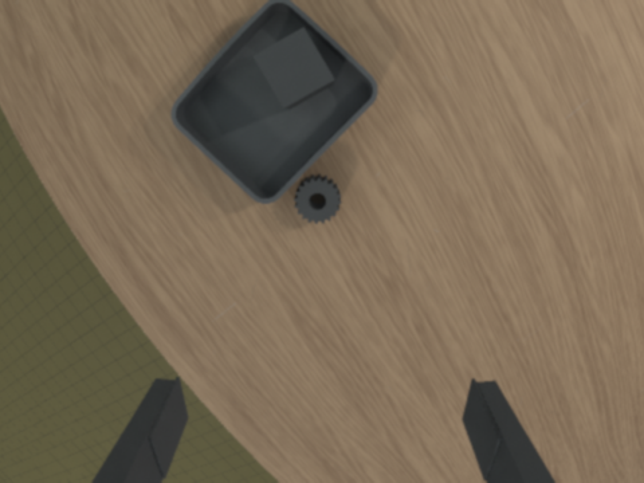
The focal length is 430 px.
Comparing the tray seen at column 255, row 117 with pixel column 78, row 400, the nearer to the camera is the tray seen at column 255, row 117.
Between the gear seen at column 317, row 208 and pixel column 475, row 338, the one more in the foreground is the gear seen at column 317, row 208.
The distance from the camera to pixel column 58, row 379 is one hundred seventeen centimetres.
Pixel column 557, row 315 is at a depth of thirty-one centimetres.
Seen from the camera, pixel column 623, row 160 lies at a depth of twenty-seven centimetres.
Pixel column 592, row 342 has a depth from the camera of thirty-two centimetres.
